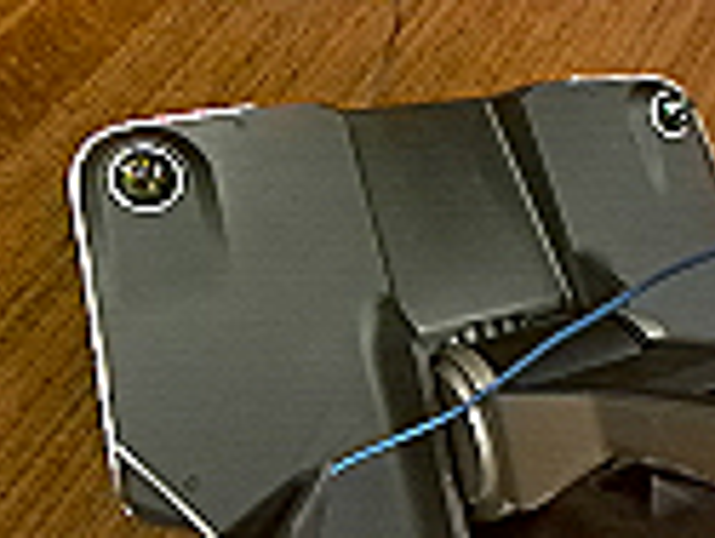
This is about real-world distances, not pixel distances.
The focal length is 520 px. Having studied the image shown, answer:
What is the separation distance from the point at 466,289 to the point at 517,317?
5.8 cm

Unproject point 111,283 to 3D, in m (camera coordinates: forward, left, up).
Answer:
(0.406, 0.182, -0.011)

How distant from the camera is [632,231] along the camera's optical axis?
0.513 meters

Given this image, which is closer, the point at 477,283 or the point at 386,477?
the point at 386,477

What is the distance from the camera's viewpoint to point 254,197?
0.438 meters

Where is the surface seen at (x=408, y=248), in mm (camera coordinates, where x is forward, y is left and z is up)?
(482, -49, 19)

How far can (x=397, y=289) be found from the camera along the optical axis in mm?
469

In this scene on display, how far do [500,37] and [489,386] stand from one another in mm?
716

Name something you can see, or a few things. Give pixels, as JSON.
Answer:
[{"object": "thin blue cable", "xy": [569, 329]}]

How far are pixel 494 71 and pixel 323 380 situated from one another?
0.650 m

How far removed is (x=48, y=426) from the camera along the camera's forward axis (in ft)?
2.116

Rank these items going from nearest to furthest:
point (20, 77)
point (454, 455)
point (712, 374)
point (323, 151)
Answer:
point (712, 374) → point (454, 455) → point (323, 151) → point (20, 77)

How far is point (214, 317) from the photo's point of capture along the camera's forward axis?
1.365 ft

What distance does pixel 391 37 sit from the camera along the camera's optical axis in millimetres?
807

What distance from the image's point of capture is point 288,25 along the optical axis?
2.535 feet

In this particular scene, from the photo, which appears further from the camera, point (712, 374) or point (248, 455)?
point (248, 455)

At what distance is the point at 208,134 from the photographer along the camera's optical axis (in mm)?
441

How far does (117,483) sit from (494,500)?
265mm
